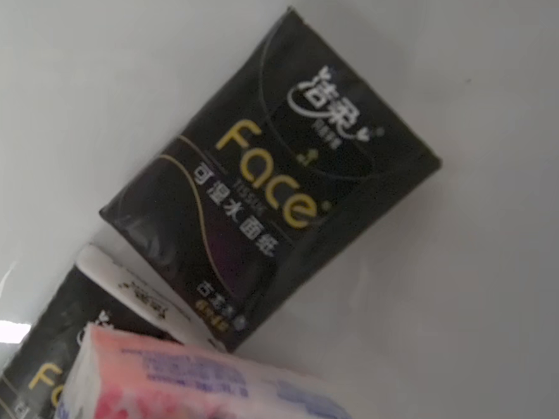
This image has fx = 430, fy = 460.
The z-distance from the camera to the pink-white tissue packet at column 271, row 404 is 0.095 metres.
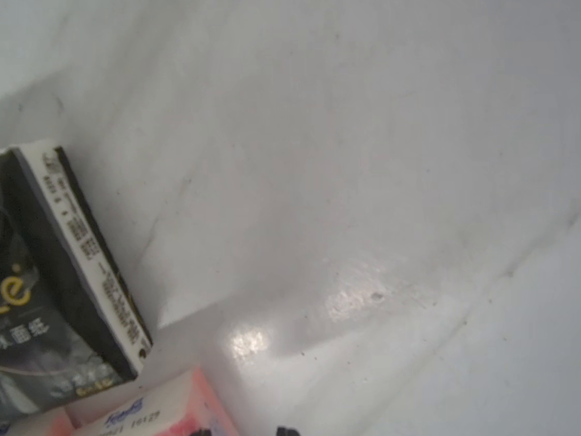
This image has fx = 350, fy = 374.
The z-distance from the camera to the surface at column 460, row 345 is 0.115 metres.
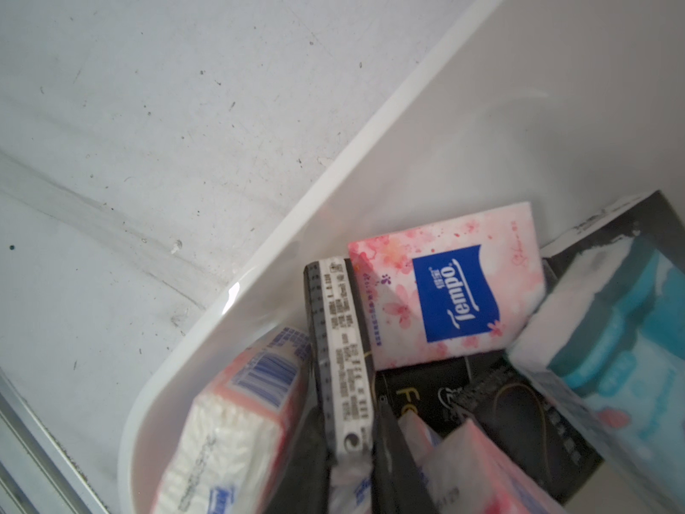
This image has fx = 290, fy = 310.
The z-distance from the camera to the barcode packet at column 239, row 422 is 0.078 metres.
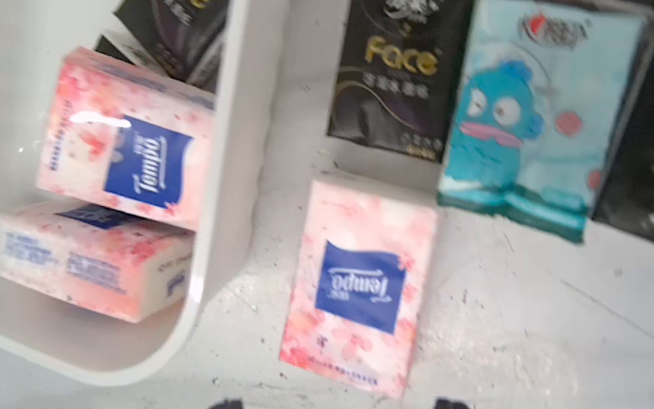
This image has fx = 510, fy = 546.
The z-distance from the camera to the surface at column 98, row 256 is 0.206 metres.
